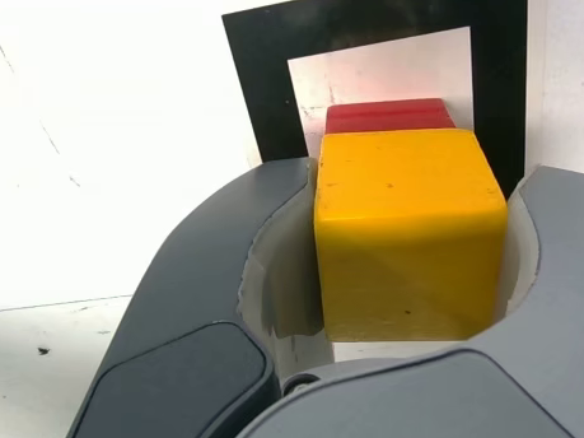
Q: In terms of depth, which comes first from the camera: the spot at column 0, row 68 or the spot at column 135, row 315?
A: the spot at column 135, row 315
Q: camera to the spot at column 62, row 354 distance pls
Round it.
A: 26 cm
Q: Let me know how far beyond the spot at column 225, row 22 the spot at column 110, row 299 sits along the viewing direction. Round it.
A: 7 cm
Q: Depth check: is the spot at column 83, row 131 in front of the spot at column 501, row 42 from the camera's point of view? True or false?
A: false
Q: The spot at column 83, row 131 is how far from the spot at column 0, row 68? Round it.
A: 3 cm
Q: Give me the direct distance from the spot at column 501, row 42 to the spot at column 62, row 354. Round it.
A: 25 cm
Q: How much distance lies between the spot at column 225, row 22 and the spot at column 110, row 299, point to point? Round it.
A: 14 cm
